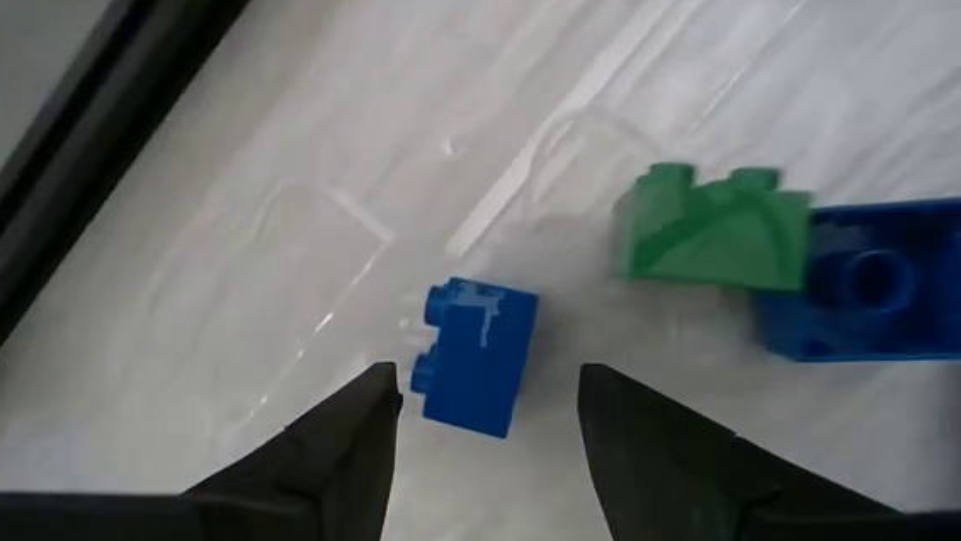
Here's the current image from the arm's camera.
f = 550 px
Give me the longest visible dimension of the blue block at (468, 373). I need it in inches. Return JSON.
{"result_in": 1.3}
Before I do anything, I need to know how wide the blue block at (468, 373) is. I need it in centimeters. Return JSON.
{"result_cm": 2.0}
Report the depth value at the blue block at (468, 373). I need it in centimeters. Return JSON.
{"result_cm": 12.1}
